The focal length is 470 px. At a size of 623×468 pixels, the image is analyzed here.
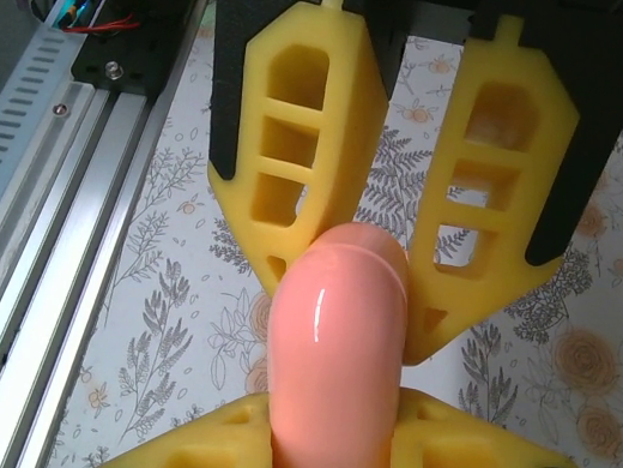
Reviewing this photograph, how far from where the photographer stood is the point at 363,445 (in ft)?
0.225

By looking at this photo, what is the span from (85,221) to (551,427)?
0.327 m

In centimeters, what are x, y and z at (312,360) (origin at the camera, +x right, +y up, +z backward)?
(0.0, -1.8, -6.7)

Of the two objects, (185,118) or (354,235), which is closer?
(354,235)

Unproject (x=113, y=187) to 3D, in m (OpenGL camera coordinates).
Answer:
(-0.141, 0.033, -0.335)

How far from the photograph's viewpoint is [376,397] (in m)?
0.069

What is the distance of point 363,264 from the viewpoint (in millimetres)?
72

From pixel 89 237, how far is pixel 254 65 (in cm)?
27.6

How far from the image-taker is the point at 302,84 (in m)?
0.087

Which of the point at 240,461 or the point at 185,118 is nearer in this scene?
the point at 240,461

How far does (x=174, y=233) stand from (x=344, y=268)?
0.876 feet

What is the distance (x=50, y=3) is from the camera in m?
0.416

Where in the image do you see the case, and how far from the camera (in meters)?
(338,336), 0.067 meters

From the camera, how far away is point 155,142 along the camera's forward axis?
0.355 m

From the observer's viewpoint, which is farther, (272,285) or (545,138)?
(272,285)

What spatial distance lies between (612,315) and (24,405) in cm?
37.1

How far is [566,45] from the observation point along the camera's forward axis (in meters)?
0.067

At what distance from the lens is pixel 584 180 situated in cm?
7.3
